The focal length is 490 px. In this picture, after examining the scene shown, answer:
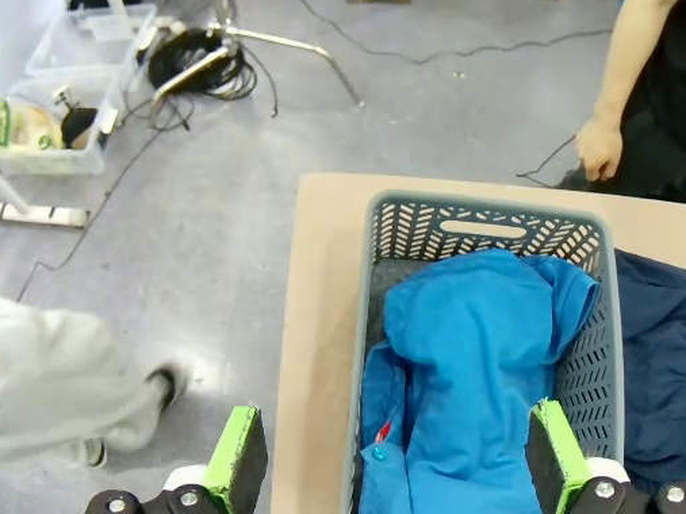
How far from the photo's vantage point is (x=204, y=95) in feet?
5.538

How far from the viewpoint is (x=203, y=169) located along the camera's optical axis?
155.9 cm

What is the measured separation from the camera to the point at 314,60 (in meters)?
1.750

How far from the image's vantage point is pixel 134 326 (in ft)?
4.429

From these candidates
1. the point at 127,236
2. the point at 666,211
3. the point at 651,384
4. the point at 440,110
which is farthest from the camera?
the point at 440,110

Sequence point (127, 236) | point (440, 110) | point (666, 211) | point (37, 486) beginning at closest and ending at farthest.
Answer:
1. point (666, 211)
2. point (37, 486)
3. point (127, 236)
4. point (440, 110)

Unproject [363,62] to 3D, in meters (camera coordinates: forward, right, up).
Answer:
(1.746, 0.069, 0.728)

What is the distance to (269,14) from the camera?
6.123 ft

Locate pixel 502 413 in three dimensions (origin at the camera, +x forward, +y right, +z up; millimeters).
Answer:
(388, 134, -134)

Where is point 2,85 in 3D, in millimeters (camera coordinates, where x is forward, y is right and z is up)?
(1854, -1652, 810)

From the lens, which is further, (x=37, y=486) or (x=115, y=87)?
(x=115, y=87)

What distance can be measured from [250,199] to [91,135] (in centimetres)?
59.8

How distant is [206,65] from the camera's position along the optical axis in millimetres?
1623

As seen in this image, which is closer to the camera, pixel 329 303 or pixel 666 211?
pixel 329 303

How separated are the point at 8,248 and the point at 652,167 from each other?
1.862 metres

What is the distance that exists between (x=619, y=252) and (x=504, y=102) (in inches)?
52.30

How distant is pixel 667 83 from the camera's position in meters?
0.590

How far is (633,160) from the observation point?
722 millimetres

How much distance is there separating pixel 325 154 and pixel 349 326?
1.156 m

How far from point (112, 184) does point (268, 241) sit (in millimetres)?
605

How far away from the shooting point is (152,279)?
141.0 centimetres

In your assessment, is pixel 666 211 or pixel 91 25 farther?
pixel 91 25

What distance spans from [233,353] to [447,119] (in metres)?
1.051
